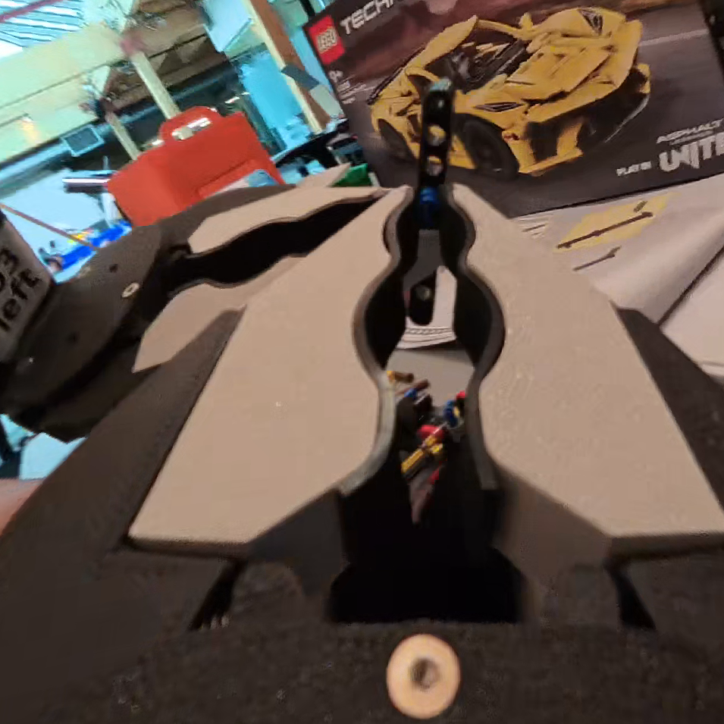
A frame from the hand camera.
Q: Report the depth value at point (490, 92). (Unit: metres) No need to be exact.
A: 0.50 metres
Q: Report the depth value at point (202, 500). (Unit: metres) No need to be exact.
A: 0.07 metres
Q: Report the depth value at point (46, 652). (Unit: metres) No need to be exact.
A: 0.06 metres
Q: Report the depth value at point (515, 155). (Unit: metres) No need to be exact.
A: 0.52 metres
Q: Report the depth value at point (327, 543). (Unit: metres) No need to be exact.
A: 0.07 metres
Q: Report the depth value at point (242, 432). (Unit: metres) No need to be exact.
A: 0.08 metres
